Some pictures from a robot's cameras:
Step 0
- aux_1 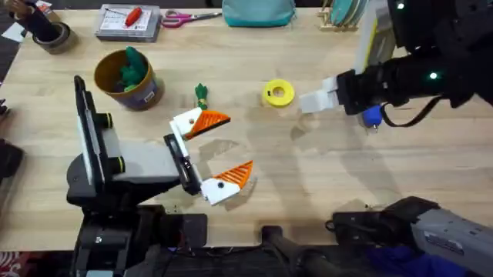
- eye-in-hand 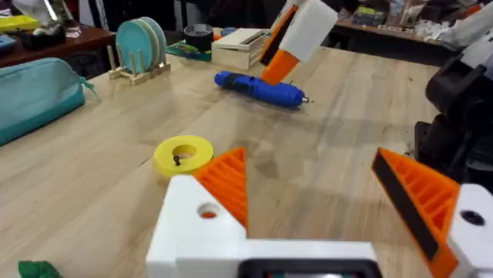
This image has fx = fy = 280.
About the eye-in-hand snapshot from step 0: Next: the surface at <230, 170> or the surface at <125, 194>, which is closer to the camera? the surface at <230, 170>
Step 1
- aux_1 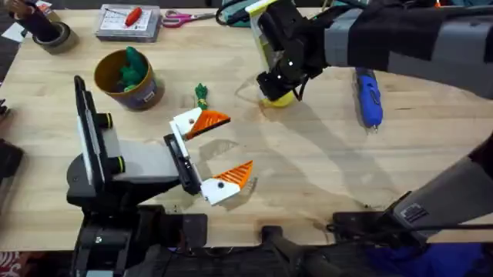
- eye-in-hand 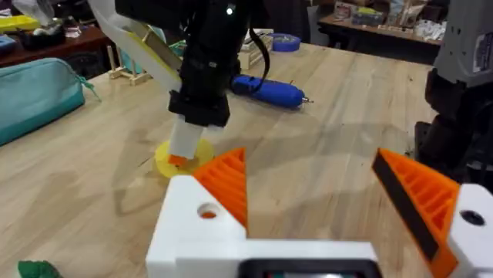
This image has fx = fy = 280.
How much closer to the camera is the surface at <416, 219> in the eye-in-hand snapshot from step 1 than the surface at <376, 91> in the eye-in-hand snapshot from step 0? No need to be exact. 509 mm
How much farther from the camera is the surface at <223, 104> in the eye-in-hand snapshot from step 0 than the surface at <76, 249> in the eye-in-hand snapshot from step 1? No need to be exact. 278 mm
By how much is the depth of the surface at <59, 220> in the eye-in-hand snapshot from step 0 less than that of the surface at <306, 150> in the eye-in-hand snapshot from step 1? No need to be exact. 132 mm
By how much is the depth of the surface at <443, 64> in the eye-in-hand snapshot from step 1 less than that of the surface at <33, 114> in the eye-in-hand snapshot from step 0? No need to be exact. 113 mm
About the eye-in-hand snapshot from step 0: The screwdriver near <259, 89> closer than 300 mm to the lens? no
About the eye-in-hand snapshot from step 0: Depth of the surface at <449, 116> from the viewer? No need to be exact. about 350 mm
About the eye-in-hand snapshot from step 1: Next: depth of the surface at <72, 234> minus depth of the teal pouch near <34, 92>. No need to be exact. about -156 mm
